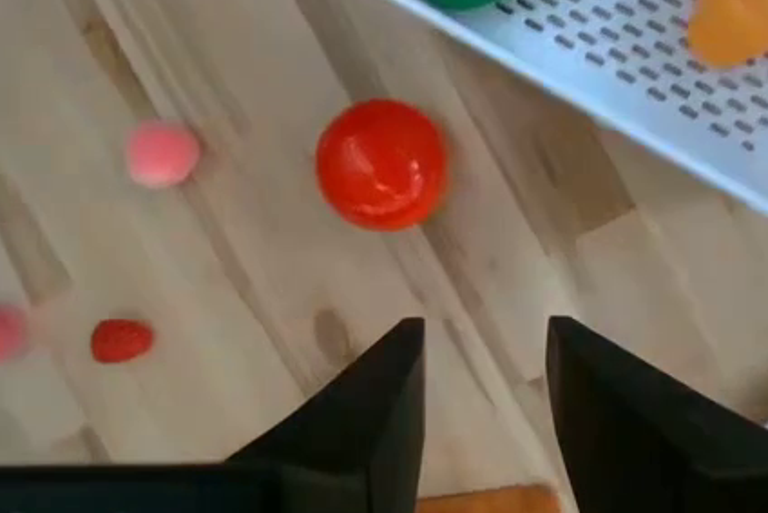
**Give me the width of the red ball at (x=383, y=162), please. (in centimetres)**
approx. 5 cm

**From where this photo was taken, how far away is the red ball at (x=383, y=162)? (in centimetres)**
approx. 23 cm

